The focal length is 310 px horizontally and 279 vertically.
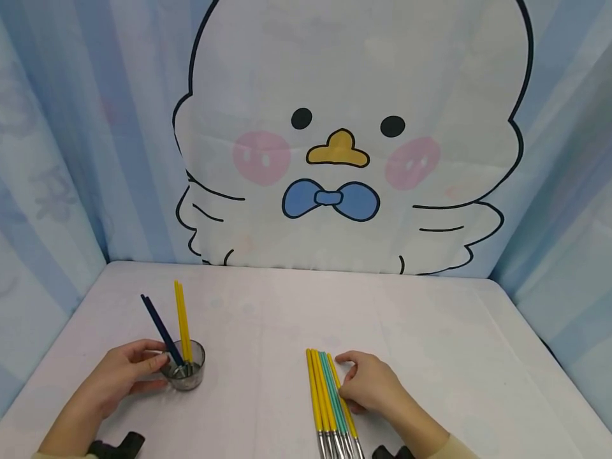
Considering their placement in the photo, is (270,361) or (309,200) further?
(309,200)

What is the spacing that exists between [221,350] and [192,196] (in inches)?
13.94

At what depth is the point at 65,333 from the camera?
1.818ft

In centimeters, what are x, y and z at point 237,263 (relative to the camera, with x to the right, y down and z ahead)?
(-17.5, 9.6, 77.2)

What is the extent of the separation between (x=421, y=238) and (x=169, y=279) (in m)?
0.604

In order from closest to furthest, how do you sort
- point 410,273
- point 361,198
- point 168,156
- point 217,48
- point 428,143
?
point 217,48
point 168,156
point 428,143
point 361,198
point 410,273

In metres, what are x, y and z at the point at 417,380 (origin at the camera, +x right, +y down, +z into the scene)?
(0.206, 0.311, 0.594)

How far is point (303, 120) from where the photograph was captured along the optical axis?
1.829 ft

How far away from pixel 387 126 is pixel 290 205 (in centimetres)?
24.9

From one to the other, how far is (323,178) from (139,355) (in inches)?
19.65

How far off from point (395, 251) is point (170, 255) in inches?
21.82

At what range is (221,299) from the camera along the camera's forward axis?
0.676 meters

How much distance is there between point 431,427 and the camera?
428 millimetres

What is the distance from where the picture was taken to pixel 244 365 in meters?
0.566

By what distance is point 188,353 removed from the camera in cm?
51.2

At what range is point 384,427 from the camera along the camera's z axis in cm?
49.4

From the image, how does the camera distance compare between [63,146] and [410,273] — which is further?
[410,273]

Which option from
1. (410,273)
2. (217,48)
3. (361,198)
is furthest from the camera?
(410,273)

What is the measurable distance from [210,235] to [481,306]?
0.658m

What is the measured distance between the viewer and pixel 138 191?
58.6 cm

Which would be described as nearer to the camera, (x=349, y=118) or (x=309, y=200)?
(x=349, y=118)

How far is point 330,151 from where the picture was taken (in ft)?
2.042

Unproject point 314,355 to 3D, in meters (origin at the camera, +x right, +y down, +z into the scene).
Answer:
(0.015, 0.270, 0.600)
